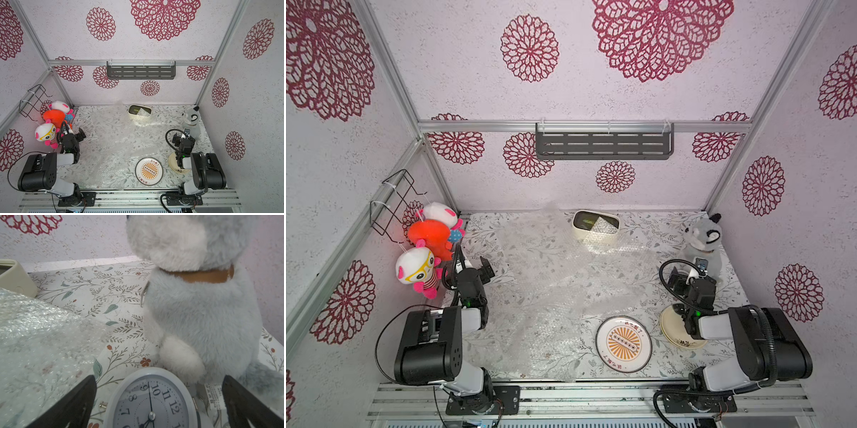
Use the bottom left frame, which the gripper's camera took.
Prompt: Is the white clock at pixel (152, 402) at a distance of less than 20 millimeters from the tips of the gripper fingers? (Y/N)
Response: N.

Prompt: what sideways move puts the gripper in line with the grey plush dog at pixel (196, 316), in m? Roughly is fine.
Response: Right: 0.03 meters.

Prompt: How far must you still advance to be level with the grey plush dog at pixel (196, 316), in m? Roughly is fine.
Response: 0.04 meters.

